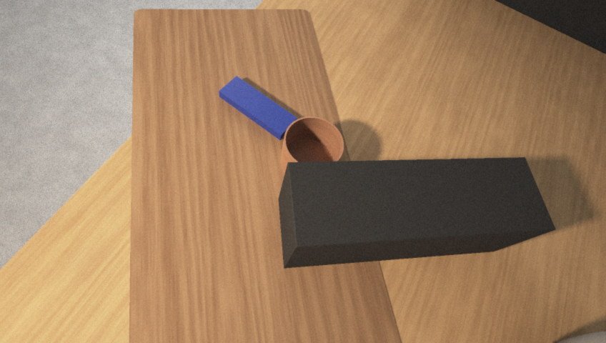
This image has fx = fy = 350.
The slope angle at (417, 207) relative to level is 0°.
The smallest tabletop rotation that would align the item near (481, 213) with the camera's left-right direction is 6°.
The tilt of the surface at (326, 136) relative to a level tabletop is 88°.
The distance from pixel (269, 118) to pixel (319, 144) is 66mm.
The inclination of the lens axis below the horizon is 62°.
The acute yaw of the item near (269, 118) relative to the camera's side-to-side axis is 36°.
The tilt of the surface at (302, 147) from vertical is 90°.
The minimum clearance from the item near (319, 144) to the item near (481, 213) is 12mm.
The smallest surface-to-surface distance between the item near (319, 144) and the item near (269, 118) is 11mm.
